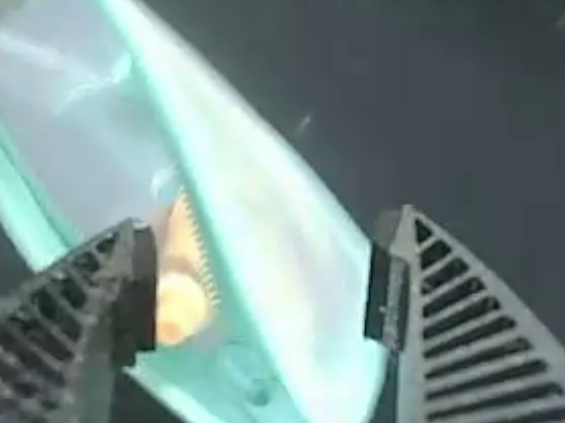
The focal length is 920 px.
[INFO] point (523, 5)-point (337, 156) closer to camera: point (337, 156)
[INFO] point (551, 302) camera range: 393 mm
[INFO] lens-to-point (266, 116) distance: 389 mm
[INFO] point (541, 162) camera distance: 434 mm
